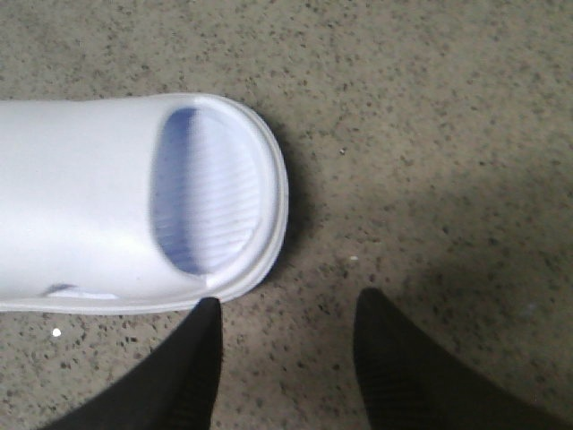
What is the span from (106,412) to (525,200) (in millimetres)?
154

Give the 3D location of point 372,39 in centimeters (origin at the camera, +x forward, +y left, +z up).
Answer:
(20.8, -3.9, 7.8)

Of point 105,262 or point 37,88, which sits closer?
point 105,262

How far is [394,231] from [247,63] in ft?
0.385

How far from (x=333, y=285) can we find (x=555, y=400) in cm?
8.2

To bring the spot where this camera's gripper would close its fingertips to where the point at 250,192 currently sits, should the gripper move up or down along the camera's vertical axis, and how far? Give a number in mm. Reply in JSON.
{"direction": "up", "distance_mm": 37}

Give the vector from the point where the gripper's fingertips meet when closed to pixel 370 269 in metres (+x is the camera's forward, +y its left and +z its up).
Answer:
(0.056, -0.031, 0.007)

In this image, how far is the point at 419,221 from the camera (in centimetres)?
17.3

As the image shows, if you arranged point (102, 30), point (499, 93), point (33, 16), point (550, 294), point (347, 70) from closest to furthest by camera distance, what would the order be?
point (550, 294) < point (499, 93) < point (347, 70) < point (102, 30) < point (33, 16)

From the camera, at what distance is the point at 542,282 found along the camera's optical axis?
6.04 inches

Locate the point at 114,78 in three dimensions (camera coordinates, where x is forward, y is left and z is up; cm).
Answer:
(25.3, 10.1, 7.3)

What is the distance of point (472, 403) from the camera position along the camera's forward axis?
6.5 cm

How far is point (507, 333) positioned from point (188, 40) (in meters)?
0.210

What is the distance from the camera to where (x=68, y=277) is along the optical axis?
0.167m

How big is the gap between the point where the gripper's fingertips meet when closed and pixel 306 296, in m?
0.061

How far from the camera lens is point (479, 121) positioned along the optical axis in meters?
0.179

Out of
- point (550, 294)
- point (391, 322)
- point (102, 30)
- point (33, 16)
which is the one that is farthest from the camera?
point (33, 16)

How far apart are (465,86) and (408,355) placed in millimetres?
141

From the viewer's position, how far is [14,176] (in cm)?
16.8

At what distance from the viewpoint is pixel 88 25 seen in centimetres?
27.6

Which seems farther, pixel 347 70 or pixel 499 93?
pixel 347 70

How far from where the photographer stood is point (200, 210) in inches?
7.12

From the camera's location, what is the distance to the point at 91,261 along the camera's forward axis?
16.3 centimetres

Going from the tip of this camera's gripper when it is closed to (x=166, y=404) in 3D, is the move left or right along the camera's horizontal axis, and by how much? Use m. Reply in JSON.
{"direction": "left", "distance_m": 0.020}

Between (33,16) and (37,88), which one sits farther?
(33,16)

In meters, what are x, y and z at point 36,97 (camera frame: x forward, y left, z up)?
(0.268, 0.154, 0.066)

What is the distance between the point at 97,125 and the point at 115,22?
0.121m
